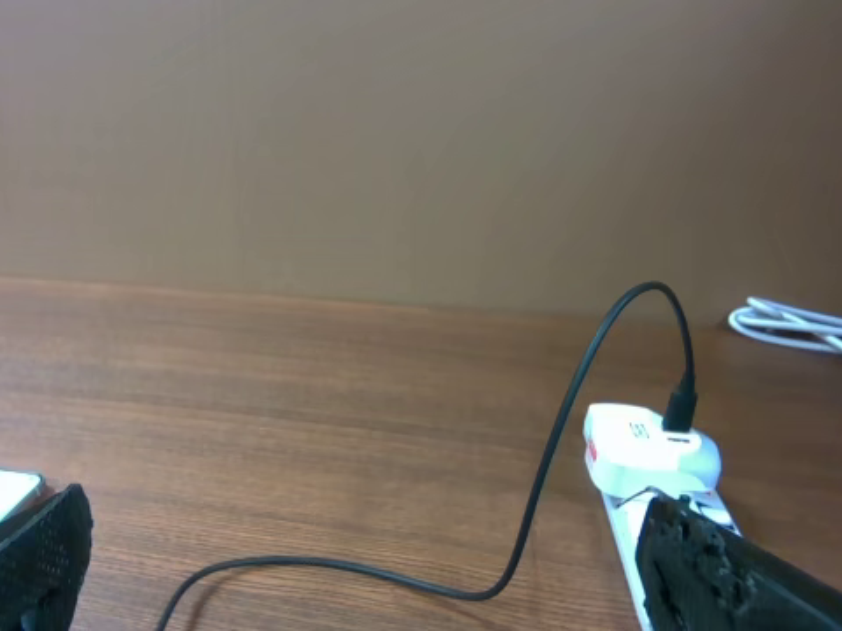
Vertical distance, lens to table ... 0.262 m
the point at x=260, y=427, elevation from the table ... 0.000 m
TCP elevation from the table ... 0.190 m
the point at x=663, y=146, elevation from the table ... 0.183 m
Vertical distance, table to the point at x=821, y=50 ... 0.270 m
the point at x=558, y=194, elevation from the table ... 0.131 m
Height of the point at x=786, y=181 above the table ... 0.155 m
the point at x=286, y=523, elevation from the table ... 0.000 m
